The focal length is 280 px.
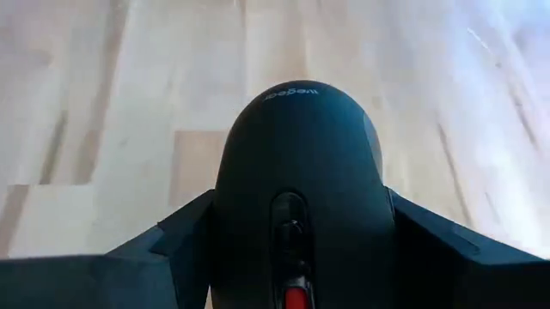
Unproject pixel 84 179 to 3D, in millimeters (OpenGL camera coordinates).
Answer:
(-111, -14, -161)

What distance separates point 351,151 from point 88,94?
177 millimetres

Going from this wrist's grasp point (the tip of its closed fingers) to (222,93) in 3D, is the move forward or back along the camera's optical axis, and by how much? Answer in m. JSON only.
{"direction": "forward", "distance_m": 0.080}

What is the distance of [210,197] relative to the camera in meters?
0.097

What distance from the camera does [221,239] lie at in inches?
3.34

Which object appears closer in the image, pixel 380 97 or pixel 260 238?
pixel 260 238

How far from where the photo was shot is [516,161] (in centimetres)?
19.0

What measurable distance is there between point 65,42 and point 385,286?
9.46 inches

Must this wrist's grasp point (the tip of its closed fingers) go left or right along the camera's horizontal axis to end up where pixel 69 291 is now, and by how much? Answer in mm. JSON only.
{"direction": "left", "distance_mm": 38}

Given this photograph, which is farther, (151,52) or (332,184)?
(151,52)

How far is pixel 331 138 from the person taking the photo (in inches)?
3.33

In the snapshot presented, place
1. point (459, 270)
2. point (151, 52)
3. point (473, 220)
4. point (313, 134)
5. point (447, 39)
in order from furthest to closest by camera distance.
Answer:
point (447, 39) → point (151, 52) → point (473, 220) → point (313, 134) → point (459, 270)

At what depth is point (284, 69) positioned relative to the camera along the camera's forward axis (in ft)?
0.656

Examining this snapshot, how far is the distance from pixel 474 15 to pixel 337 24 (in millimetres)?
123

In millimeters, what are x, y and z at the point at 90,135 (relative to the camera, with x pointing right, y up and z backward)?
(-114, 12, -171)

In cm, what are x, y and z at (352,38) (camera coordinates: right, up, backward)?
(6.0, 9.1, -21.6)

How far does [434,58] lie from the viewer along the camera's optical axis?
21.5 cm

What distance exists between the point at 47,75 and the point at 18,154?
56 millimetres

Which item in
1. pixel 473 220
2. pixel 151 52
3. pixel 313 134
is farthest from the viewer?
pixel 151 52

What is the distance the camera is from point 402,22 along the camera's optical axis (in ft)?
0.741

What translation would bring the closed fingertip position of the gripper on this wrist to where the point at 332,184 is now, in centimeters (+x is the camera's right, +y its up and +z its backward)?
(0.5, 1.0, 3.0)

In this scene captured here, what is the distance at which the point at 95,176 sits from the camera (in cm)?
16.2

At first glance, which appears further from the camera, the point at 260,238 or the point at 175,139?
the point at 175,139

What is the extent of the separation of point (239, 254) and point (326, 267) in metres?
0.025

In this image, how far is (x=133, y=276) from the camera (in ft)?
0.165

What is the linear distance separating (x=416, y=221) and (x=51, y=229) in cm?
17.7

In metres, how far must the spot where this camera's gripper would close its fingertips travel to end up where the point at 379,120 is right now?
0.111
